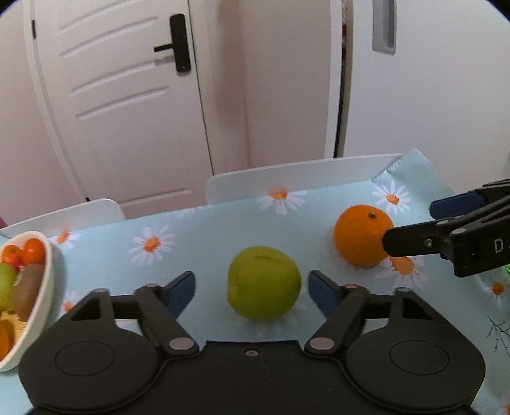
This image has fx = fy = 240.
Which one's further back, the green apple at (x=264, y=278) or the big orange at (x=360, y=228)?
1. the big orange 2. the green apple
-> 1. the big orange
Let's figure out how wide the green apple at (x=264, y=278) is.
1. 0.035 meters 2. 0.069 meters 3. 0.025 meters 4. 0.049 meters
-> 4. 0.049 meters
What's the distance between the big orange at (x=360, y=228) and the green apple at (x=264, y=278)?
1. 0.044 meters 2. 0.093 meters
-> 2. 0.093 meters
